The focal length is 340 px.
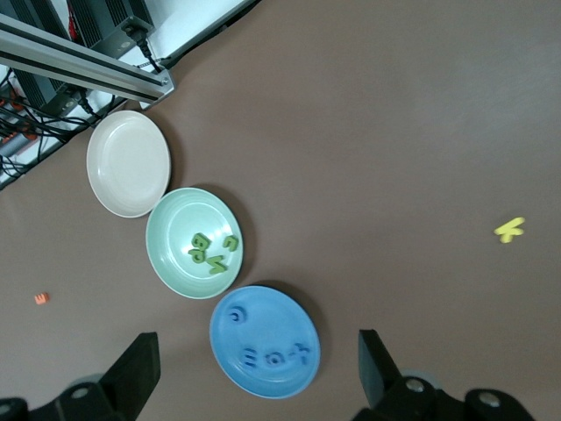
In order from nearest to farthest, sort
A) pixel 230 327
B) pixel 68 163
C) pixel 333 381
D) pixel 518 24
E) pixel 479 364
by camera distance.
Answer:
pixel 518 24, pixel 479 364, pixel 333 381, pixel 230 327, pixel 68 163

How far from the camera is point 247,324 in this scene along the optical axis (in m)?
0.599

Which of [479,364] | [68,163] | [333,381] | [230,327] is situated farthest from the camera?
[68,163]

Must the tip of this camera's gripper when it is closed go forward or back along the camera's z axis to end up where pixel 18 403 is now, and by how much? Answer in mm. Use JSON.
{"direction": "back", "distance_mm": 66}

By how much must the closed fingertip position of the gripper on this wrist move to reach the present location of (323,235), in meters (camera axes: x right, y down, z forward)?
(0.077, -0.022, 0.374)

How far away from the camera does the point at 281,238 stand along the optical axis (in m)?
0.563

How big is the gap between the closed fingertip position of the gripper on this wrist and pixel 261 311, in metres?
0.437

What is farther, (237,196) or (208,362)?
(208,362)

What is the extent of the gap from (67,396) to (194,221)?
52.0cm

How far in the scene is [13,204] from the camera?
2.581 feet

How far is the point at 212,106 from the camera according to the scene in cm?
57.8

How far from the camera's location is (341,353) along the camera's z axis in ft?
1.806

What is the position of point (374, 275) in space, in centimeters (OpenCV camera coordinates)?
(14.1, 9.8, 51.8)

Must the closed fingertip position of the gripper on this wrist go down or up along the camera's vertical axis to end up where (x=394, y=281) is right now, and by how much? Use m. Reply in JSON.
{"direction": "down", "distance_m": 0.044}

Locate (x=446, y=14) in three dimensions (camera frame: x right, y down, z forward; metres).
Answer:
(0.218, -0.262, 0.445)

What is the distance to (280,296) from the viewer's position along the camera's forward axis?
55.7cm

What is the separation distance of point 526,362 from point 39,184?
3.155 feet

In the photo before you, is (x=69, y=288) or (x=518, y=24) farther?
(x=69, y=288)

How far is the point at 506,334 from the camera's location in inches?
18.25

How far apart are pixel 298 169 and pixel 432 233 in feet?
0.723

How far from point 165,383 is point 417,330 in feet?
1.673

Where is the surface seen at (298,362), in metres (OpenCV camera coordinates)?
(0.027, 0.255, 0.572)

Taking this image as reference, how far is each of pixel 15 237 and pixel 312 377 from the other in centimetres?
75.9

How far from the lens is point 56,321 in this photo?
2.568 feet

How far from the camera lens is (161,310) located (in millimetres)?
669

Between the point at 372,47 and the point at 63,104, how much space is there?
23.59 inches

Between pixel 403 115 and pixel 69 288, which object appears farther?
pixel 69 288
